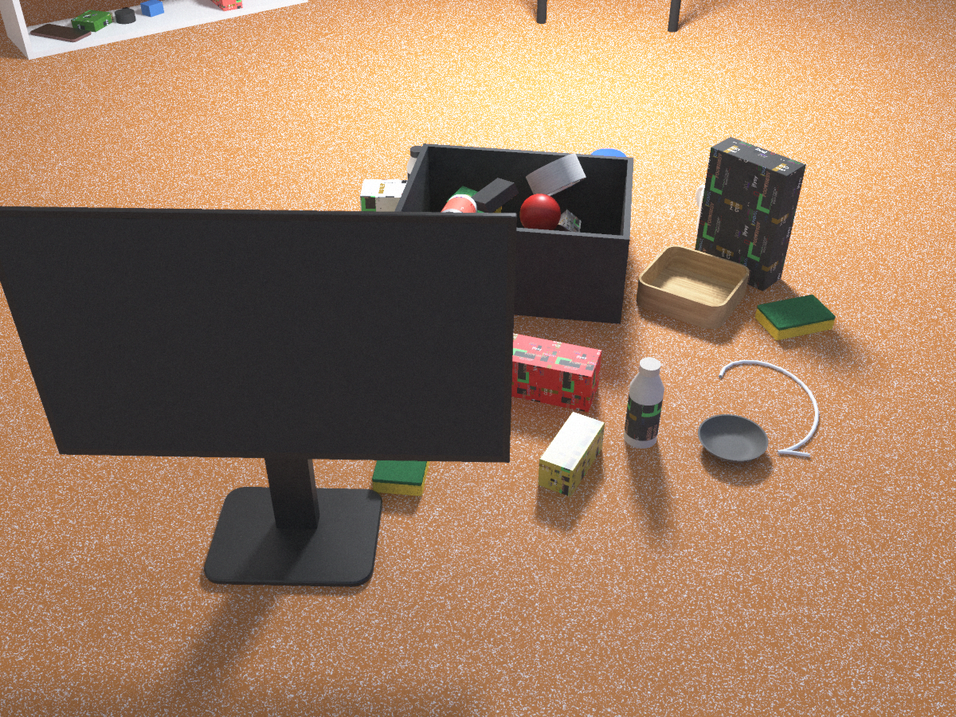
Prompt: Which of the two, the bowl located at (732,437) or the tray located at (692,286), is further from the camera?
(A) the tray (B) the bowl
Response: A

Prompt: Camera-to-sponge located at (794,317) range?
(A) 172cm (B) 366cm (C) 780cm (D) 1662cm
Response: A

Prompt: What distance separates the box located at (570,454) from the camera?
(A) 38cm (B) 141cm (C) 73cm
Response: B

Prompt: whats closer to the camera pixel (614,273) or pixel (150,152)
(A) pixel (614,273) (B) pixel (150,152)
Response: A

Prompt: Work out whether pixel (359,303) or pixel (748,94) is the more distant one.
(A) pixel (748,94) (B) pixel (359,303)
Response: A

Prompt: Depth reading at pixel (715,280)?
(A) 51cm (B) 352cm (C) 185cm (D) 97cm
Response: C

